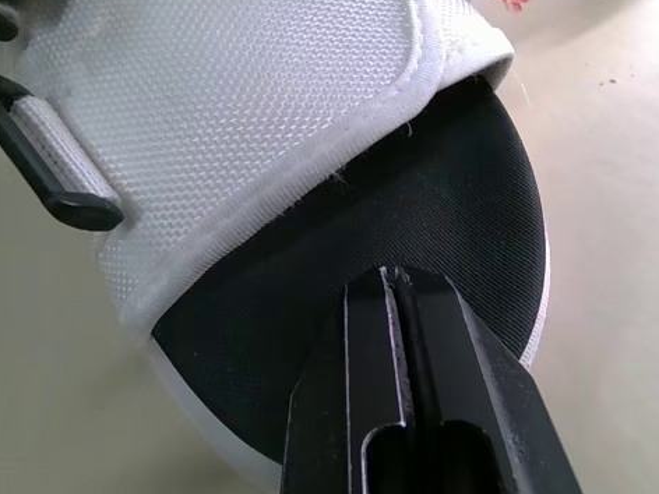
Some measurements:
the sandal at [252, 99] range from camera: 0.098 m
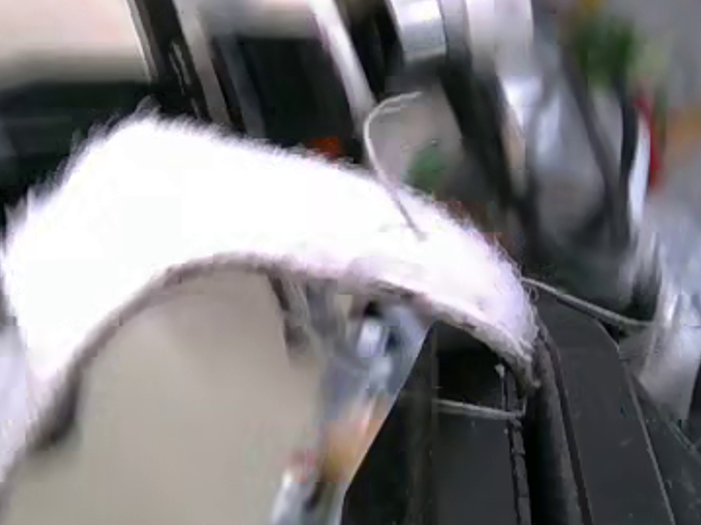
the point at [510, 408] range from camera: 0.069 m
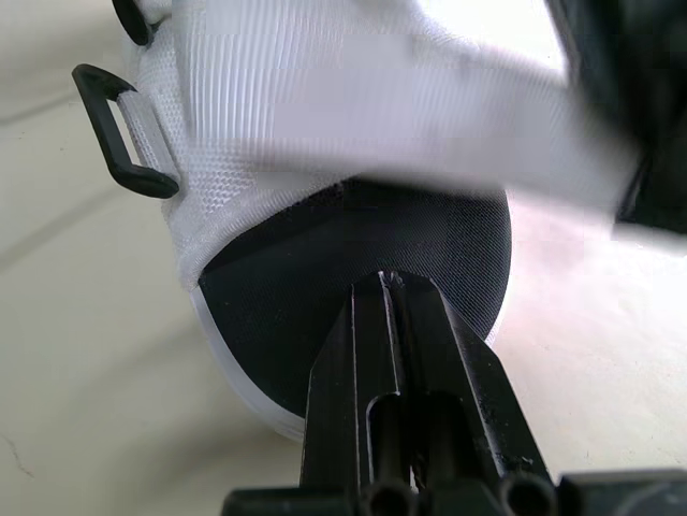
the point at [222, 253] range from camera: 0.106 m
